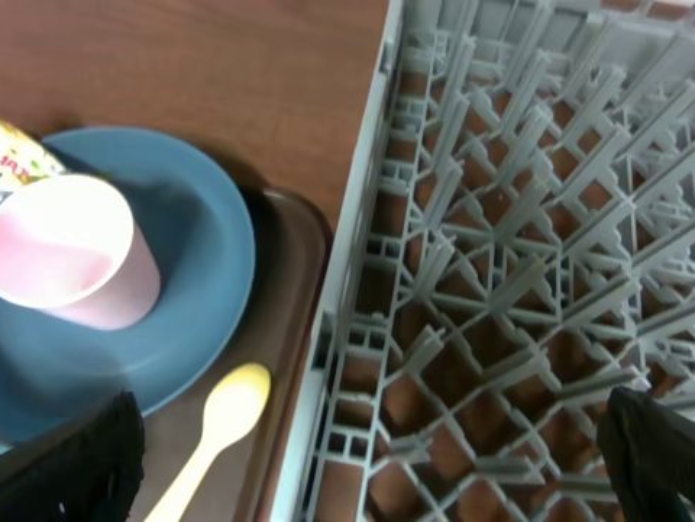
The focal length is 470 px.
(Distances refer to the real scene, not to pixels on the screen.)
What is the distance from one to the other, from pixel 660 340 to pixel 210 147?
361 mm

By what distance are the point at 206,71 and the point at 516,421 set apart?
37.3cm

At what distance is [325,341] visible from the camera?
0.23 metres

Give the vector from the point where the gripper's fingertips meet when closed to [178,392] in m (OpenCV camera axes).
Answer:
(-0.094, 0.036, 0.162)

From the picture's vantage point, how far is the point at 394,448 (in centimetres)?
28.6

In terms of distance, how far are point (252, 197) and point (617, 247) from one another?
10.83 inches

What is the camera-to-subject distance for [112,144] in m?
0.32

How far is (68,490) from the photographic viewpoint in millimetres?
77

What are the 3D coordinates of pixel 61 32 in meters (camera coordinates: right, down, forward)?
(-0.255, -0.204, 0.424)

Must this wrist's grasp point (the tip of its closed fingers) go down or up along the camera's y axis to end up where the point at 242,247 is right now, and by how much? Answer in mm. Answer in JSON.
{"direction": "up", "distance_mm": 43}

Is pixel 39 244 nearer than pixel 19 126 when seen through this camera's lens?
Yes

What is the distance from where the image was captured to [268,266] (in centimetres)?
33.9

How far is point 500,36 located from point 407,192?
0.19 m

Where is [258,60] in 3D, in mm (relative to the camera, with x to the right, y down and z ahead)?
(-79, -180, 422)

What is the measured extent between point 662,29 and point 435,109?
20.5 cm

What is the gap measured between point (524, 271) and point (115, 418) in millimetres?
228

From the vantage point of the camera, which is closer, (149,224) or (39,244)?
(39,244)

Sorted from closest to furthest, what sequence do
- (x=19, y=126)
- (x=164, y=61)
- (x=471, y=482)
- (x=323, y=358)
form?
(x=323, y=358)
(x=471, y=482)
(x=19, y=126)
(x=164, y=61)

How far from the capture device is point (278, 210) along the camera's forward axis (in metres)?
0.35

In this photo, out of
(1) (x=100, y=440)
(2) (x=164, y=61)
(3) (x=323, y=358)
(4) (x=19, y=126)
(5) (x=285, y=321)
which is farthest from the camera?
(2) (x=164, y=61)

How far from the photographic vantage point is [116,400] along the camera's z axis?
9.1cm

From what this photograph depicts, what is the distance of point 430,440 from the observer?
0.968ft

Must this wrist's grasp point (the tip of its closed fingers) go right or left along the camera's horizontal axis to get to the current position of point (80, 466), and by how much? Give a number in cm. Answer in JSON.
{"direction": "left", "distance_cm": 4.7}

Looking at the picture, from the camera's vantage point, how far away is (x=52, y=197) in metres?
0.26

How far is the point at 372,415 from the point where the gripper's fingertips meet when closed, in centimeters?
20.6

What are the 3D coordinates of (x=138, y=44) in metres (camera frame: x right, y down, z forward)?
(-0.187, -0.194, 0.423)
